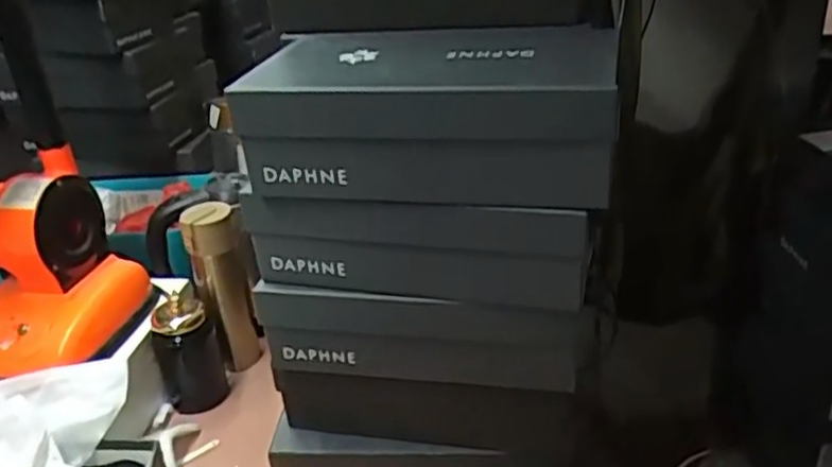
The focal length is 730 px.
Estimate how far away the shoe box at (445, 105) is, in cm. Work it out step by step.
Endpoints: (233, 115), (618, 115)
Actual size ~ 32.3 cm
Size in pixels = 618 - 233 = 385 px
Distance = focal length * actual size / size in pixels = 730 * 32.3 / 385 = 61.2 cm
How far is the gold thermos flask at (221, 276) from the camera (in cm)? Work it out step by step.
Endpoints: (205, 202), (239, 371)
Actual size ~ 23.4 cm
Size in pixels = sqrt((239 - 205)**2 + (371 - 202)**2) = 172 px
Distance = focal length * actual size / size in pixels = 730 * 23.4 / 172 = 99.3 cm
